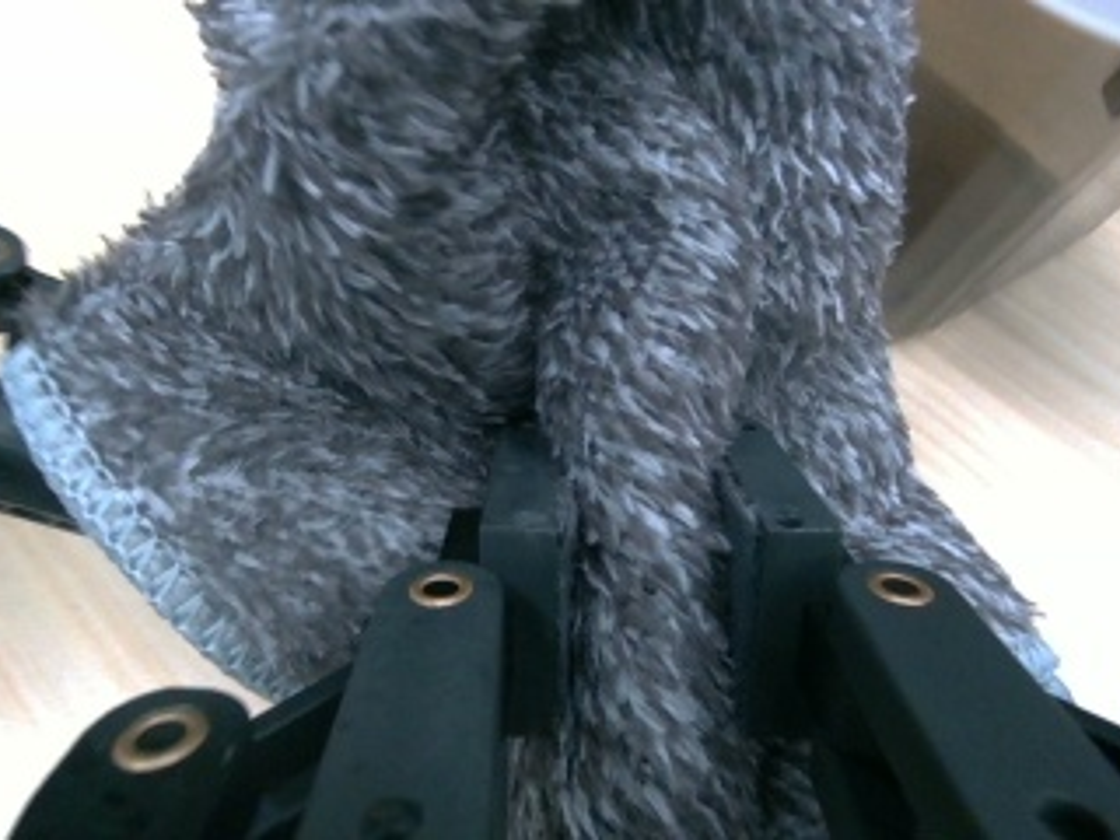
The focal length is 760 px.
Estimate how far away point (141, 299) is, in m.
0.087
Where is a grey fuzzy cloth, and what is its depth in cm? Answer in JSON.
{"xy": [432, 306], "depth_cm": 8.2}
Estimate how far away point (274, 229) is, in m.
0.080
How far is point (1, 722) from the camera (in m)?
0.176
